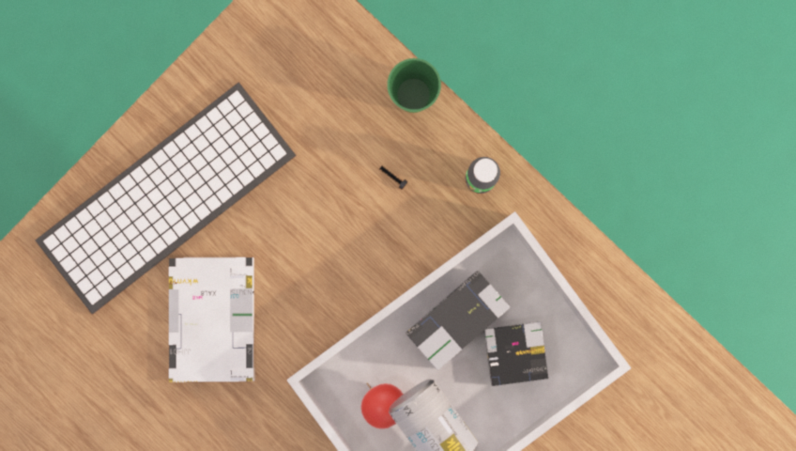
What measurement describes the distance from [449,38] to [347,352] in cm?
87.3

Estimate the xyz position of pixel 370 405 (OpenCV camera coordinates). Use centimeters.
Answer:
(-3.7, 24.2, 201.1)

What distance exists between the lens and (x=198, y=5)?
9.045 feet

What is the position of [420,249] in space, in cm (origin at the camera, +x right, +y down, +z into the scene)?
(3.1, 3.3, 208.2)

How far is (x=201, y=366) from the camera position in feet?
6.76

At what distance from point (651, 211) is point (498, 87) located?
1.183ft

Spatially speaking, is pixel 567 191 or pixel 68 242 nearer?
pixel 68 242

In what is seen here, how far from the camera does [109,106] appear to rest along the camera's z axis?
2.75m

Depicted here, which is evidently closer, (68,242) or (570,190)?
(68,242)

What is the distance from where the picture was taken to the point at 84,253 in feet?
6.78

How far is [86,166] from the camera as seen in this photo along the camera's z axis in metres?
2.09

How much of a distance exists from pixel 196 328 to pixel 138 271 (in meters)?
0.11

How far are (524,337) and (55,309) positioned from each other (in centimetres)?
65.0

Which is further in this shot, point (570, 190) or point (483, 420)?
point (570, 190)

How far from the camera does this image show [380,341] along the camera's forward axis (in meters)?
2.07

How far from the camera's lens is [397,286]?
2.08m

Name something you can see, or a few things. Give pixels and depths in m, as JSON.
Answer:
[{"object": "book", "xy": [211, 319], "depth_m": 2.063}]

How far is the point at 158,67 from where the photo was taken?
275.1 cm
